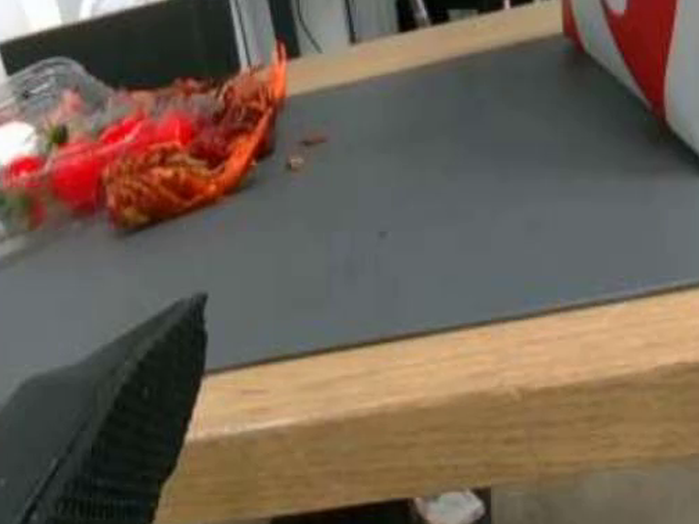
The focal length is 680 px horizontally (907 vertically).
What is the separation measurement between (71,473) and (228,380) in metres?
0.119

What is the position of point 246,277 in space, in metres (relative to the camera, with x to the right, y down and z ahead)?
(-0.038, 0.005, 0.260)

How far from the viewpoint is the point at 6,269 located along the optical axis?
35.8cm

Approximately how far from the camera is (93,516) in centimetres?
8.4

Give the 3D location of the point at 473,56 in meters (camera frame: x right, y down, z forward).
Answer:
(0.105, -0.129, 0.554)

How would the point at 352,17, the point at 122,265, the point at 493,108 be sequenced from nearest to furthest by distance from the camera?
1. the point at 122,265
2. the point at 493,108
3. the point at 352,17

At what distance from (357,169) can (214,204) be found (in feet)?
0.248

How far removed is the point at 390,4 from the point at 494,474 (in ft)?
8.465

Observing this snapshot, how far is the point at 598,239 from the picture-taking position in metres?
0.205

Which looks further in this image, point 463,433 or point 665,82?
point 665,82

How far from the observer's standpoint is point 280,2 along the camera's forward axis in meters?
1.500

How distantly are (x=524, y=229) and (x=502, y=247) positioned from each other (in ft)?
0.039

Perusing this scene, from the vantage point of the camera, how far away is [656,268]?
0.180 meters

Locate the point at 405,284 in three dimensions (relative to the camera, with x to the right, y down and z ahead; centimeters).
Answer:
(1.9, 0.6, 21.7)

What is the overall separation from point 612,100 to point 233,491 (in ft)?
0.830

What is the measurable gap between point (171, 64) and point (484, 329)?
0.653 metres

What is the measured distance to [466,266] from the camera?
21.5cm

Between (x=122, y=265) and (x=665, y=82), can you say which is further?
(x=122, y=265)

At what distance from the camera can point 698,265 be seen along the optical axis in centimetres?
17.5

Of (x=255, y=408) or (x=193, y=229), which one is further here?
(x=193, y=229)

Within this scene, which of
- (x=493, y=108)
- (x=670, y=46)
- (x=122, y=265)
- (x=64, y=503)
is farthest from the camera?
(x=493, y=108)

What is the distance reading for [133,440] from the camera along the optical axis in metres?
0.095

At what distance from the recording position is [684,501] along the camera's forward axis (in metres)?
1.172
